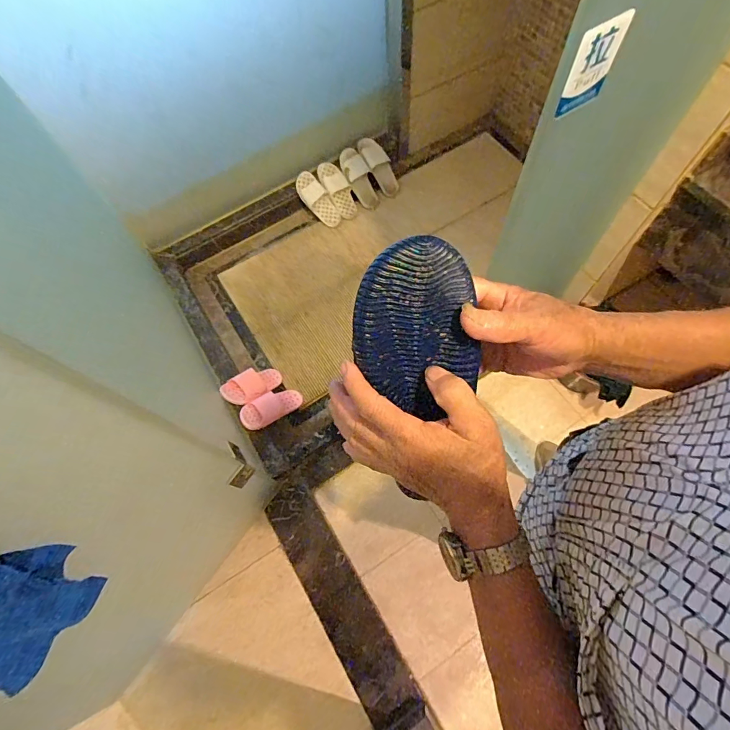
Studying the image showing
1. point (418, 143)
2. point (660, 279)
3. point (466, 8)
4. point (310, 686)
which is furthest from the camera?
point (418, 143)

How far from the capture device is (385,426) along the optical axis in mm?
327

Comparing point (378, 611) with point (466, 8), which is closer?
point (378, 611)

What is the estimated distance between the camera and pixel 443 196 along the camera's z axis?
1802 millimetres

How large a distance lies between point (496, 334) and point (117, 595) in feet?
5.163

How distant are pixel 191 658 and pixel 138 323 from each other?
120.1 cm

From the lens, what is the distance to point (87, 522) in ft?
4.222

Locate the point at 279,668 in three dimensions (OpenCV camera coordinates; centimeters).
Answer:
(-27.6, 97.3, 131.4)

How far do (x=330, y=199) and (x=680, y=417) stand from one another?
164.2 centimetres

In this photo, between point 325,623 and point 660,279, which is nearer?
point 660,279

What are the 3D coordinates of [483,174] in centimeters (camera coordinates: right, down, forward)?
(53.0, -85.0, 182.4)

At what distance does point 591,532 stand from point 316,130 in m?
1.786

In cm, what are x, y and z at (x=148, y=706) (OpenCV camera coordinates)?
(-76.5, 120.4, 144.3)

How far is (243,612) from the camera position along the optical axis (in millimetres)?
1383

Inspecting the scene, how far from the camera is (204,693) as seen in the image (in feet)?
4.567

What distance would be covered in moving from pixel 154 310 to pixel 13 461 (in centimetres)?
67.4

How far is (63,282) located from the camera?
1.456 metres

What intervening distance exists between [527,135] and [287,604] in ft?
7.087

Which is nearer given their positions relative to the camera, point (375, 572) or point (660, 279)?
point (660, 279)

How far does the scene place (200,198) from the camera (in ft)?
5.469

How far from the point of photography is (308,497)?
1391 mm

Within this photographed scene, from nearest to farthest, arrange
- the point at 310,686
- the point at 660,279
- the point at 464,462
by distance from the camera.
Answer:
the point at 464,462
the point at 660,279
the point at 310,686

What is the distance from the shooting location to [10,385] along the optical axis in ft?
4.197
